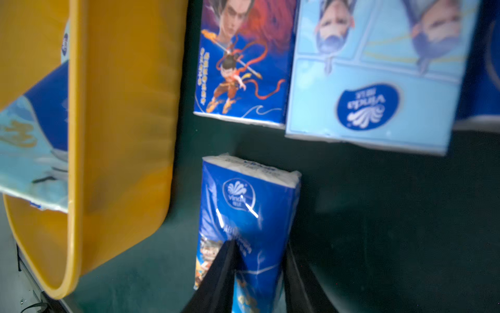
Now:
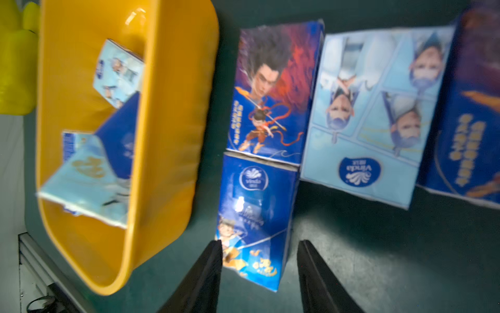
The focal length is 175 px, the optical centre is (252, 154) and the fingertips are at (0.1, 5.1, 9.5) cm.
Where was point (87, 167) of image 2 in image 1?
[10, 133]
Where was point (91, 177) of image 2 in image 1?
[16, 146]
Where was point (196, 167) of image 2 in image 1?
[171, 145]
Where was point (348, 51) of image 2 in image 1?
out of view
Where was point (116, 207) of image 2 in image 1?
[53, 186]
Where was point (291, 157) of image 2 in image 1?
[270, 114]
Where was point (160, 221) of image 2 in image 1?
[122, 208]
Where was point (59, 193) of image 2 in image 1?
out of view
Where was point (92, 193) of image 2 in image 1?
[18, 167]
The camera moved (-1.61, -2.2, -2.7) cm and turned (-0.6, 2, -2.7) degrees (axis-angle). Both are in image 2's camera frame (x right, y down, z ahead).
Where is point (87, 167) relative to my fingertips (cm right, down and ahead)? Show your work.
Match in image 1: (10, 133)
Lens distortion: small
With the camera's turn undone = (10, 133) rotated by (0.6, -2, 2.7) degrees = (-8, 118)
Shift in x = -8 - 87 = -95 px
Pixels from centre = -8 - 252 = -260 px
Depth = (focal length * move right - pixels from centre * move ahead) / shift = (175 * (-1.61) - (-260) * (-2.7)) / (-95) = (-281.75 - 702) / (-95) = -983.75 / (-95) = 10.4 cm
Right of the camera = (x - centre x) * depth / focal length = (87 - 252) * 10.4 / 175 = -9.8 cm
Down from the camera = (y - centre y) * depth / focal length = (167 - 154) * 10.4 / 175 = 0.8 cm
From the fingertips = (right, down, depth) - fingertips = (-9.8, 0.8, 10.4) - (0.1, 5.1, 9.5) = (-9.9, -4.3, 0.9) cm
Is that point where the fingertips would close? no
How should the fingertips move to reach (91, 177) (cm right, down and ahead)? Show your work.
Match in image 1: (16, 146)
Lens distortion: small
With the camera's turn undone = (16, 146) rotated by (0.6, -2, 2.7) degrees = (-2, 132)
Shift in x = -2 - 91 = -93 px
Pixels from centre = -2 - 252 = -254 px
Depth = (focal length * move right - pixels from centre * move ahead) / shift = (175 * (-1.61) - (-254) * (-2.7)) / (-93) = (-281.75 - 685.8) / (-93) = -967.55 / (-93) = 10.4 cm
Right of the camera ~ -9.6 cm
Down from the camera ~ 1.2 cm
From the fingertips = (right, down, depth) - fingertips = (-9.6, 1.2, 10.4) - (0.1, 5.1, 9.5) = (-9.7, -3.9, 0.9) cm
Is that point where the fingertips would close? no
